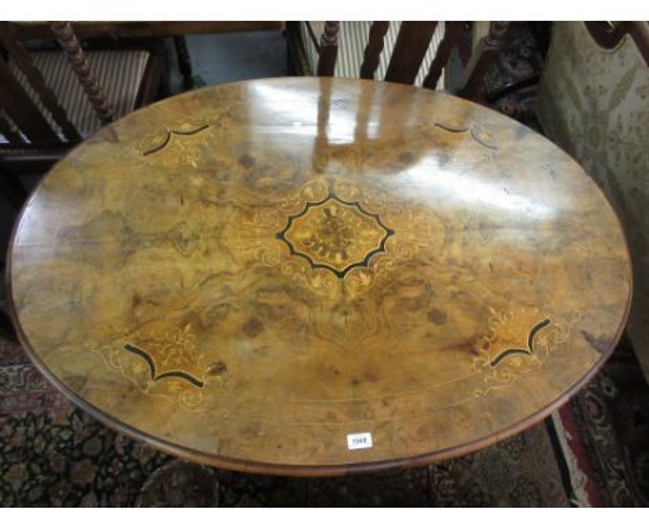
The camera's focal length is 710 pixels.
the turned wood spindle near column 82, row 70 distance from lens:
6 ft
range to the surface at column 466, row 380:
4 ft
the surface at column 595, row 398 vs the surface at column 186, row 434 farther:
the surface at column 595, row 398
